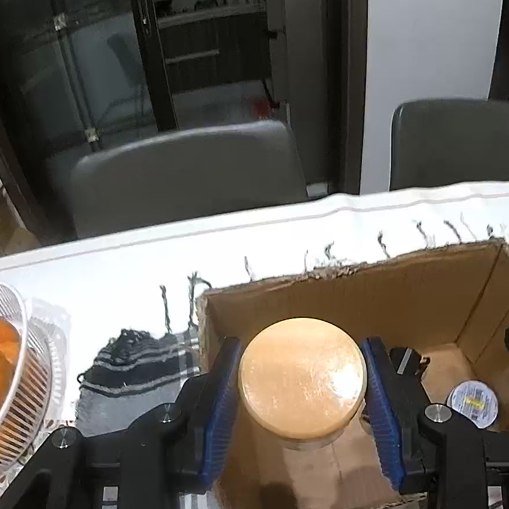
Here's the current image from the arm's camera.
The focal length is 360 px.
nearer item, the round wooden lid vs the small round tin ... The round wooden lid.
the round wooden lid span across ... 3.6 centimeters.
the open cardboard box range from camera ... 23.7 centimeters.
